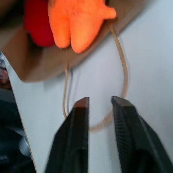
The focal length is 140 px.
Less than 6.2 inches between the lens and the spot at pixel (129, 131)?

Yep

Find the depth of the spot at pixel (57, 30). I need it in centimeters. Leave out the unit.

17.5

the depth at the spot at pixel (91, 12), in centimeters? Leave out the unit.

14.8

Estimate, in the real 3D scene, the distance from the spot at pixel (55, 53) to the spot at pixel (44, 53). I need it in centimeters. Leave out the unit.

2.4

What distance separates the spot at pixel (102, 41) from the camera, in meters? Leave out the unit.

0.173

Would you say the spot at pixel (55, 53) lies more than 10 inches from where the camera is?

Nope

